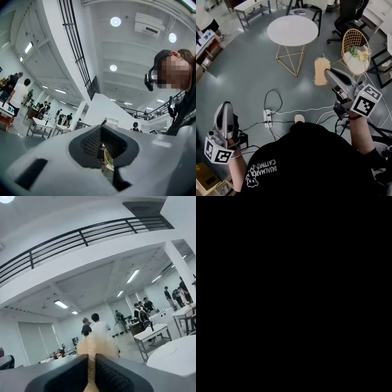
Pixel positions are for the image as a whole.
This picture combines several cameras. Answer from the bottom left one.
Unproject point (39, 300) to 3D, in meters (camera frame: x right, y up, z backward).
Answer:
(-2.111, -0.194, -3.323)

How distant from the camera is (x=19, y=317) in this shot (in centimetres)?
331.9

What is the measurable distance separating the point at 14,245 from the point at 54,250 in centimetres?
160.5

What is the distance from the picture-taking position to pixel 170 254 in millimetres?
2639

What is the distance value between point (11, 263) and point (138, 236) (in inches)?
146.83

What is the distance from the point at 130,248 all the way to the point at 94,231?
122.6cm

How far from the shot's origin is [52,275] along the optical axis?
7.021 ft

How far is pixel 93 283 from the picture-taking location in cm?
392.1

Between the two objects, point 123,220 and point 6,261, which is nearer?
point 6,261

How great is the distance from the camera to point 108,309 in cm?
622.9

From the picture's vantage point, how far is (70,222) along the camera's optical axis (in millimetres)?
2940

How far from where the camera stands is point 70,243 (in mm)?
2658

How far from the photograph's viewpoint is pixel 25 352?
2.705 metres

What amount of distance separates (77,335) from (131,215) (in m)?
6.531

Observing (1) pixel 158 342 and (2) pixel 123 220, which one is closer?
(1) pixel 158 342

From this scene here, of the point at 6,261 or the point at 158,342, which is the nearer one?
the point at 158,342

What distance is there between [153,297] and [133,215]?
4.682m

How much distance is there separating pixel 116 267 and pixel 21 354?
431.0 centimetres

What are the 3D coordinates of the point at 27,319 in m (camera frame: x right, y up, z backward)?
(-3.030, -1.018, -3.684)

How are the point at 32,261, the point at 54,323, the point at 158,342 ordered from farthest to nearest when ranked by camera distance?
the point at 54,323
the point at 32,261
the point at 158,342

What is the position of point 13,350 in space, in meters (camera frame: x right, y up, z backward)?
(-2.629, -1.703, -2.269)

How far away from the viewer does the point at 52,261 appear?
2229 mm

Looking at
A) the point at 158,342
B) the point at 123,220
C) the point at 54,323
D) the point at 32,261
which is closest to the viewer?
the point at 158,342
